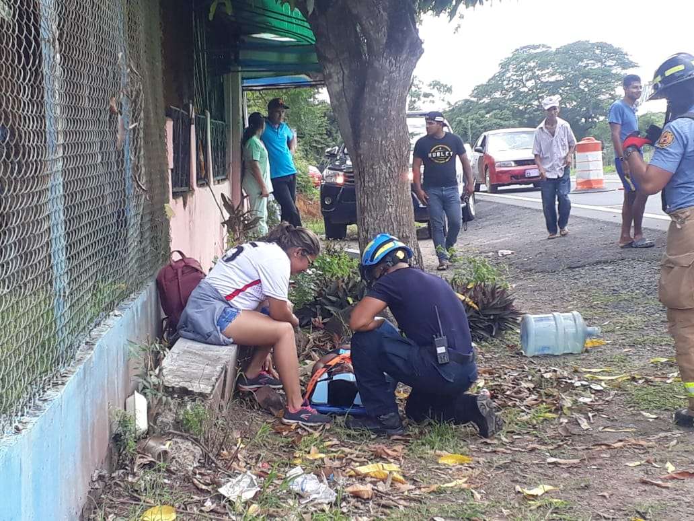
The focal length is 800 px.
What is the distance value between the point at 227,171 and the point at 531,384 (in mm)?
7320

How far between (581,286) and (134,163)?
16.9 ft

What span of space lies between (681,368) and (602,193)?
14389 mm

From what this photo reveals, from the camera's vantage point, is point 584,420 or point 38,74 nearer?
point 38,74

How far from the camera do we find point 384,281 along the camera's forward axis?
4.51 metres

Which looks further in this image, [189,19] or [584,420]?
[189,19]

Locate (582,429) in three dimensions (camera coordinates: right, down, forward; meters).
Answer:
(1.35, 0.97, 4.59)

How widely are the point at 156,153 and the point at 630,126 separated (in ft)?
17.8

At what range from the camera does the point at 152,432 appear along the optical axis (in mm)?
3832

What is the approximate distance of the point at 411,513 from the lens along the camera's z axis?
11.4ft

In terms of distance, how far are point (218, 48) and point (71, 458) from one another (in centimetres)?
751

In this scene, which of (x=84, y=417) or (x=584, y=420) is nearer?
(x=84, y=417)

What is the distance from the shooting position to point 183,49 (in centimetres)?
774

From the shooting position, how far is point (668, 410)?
15.6ft

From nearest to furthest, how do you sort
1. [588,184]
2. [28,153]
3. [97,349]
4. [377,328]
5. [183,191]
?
[28,153] < [97,349] < [377,328] < [183,191] < [588,184]

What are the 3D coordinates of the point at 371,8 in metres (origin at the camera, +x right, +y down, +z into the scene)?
(0.19, -1.98, 6.27)

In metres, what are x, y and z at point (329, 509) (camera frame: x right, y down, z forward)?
(-0.07, 1.08, 3.45)

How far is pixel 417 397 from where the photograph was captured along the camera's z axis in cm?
486

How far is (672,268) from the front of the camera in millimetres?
4328

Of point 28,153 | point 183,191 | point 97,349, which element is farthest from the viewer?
point 183,191

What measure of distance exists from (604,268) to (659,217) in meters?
3.30

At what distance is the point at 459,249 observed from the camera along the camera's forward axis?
1244 cm

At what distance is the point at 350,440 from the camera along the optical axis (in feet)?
15.0
